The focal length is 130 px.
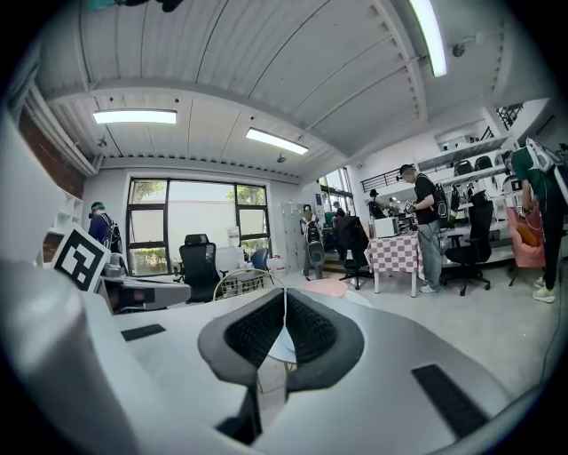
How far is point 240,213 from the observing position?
3453 mm

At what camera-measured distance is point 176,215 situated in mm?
2528

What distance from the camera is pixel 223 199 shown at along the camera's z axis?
3.219 metres

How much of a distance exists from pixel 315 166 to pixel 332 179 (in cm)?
251.9

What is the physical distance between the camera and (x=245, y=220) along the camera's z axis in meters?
3.510

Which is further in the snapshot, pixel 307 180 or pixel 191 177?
pixel 307 180

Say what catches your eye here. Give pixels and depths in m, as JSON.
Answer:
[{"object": "pink plate", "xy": [327, 288], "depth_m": 0.644}]

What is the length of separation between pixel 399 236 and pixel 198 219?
3728 millimetres

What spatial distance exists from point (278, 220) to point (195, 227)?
1992mm

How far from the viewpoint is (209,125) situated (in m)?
1.671

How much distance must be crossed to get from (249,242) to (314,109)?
3211mm

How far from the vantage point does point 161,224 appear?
2.314 metres

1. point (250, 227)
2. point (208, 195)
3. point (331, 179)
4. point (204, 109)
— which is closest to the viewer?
point (204, 109)

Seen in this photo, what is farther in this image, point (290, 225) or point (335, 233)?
point (290, 225)

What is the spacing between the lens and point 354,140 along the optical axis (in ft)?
8.107

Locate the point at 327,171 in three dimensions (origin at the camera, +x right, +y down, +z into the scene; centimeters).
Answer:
(113.2, -143.3, 344.7)

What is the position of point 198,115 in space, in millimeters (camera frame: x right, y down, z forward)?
(-1260, -1560, 1419)

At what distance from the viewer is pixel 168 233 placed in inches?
93.78
